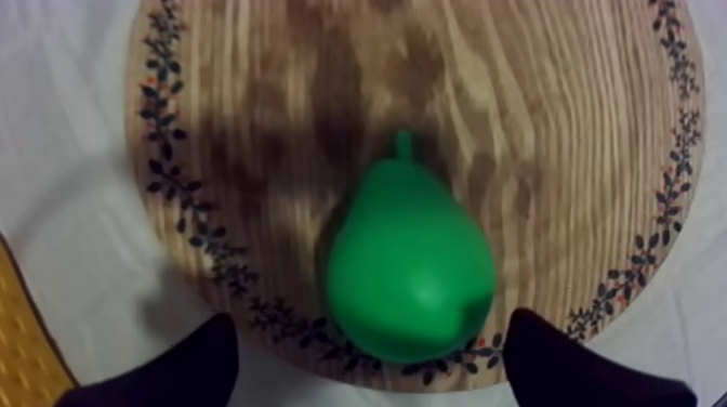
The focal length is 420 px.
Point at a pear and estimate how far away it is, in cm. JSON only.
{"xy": [410, 276], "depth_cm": 15.5}
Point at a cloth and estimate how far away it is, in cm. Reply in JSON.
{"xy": [119, 309], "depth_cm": 21.8}
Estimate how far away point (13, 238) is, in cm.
21.3
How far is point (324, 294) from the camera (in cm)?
21.0
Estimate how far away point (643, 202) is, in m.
0.19
